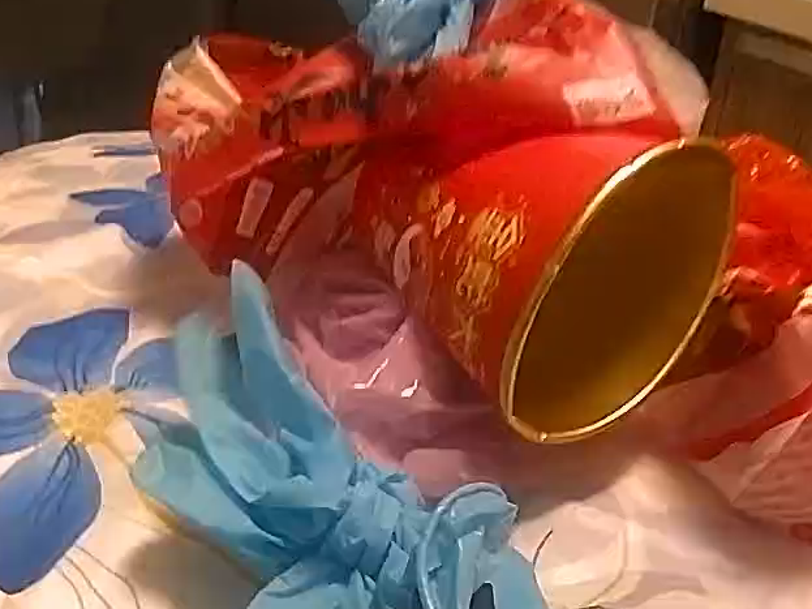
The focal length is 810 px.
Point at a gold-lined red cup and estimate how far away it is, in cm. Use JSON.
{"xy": [535, 227], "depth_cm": 16.5}
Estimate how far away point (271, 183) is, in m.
0.216
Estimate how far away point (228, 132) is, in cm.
19.6
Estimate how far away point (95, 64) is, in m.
1.072
